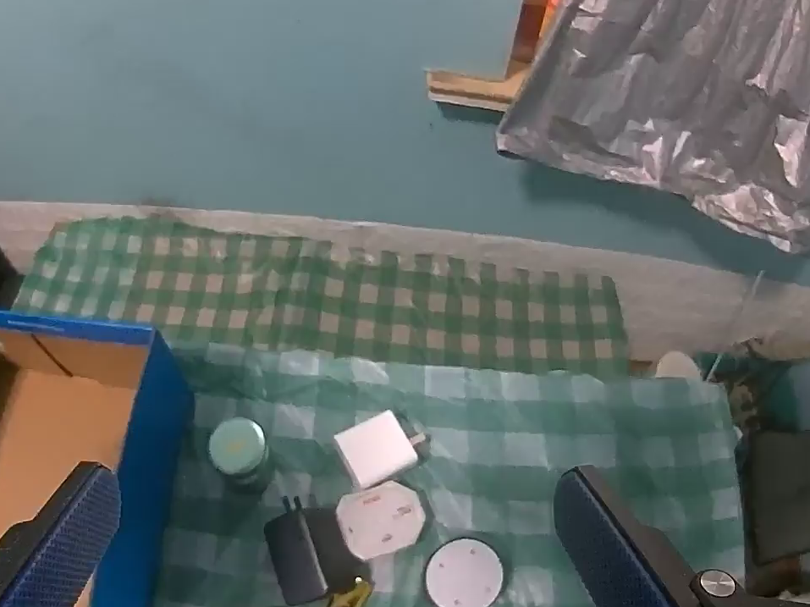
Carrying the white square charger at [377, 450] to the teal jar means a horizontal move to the left in the frame.
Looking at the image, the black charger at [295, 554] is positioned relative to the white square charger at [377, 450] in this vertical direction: down.
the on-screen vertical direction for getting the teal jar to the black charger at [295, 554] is down
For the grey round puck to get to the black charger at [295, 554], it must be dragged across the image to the left.
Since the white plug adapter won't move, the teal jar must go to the right in the image to meet it.
